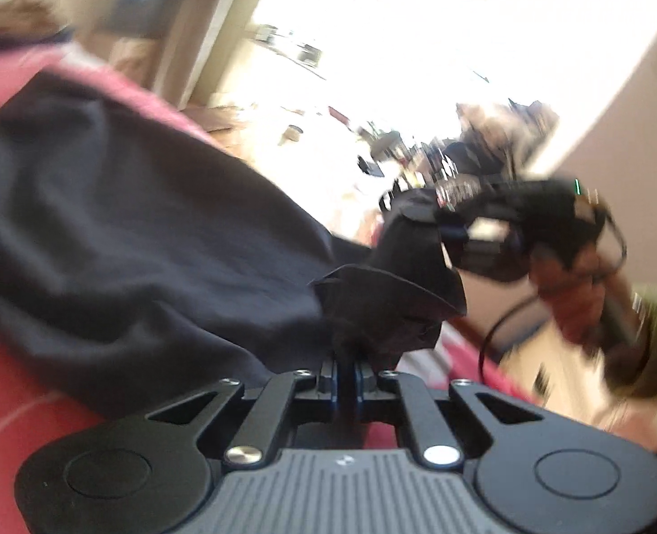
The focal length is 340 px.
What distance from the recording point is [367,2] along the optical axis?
6.373 feet

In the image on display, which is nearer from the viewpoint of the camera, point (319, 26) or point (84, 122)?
point (84, 122)

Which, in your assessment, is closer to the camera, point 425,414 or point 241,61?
point 425,414

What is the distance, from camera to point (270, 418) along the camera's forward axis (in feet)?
0.237

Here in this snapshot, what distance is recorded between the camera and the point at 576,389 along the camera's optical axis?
0.672m

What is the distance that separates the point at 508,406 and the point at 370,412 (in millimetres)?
40

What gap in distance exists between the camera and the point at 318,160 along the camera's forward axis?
191.6 cm

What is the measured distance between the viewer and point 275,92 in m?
1.981

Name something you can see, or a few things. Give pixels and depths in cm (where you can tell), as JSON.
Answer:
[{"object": "dark navy garment", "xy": [116, 224], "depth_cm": 20.1}, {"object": "pink bed cover", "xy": [8, 403]}]

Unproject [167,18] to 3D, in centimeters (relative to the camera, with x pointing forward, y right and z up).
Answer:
(102.9, -67.1, 103.6)

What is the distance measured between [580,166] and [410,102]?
179.1 centimetres

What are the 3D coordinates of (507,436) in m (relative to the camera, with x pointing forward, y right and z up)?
(0.060, 0.038, -0.036)

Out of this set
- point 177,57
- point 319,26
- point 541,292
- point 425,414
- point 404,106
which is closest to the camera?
point 425,414

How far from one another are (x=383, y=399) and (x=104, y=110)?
31.9 centimetres

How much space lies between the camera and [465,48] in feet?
6.904

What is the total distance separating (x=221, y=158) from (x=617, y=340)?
0.351 m

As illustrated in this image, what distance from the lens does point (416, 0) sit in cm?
195.5

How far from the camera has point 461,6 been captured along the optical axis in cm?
195.9
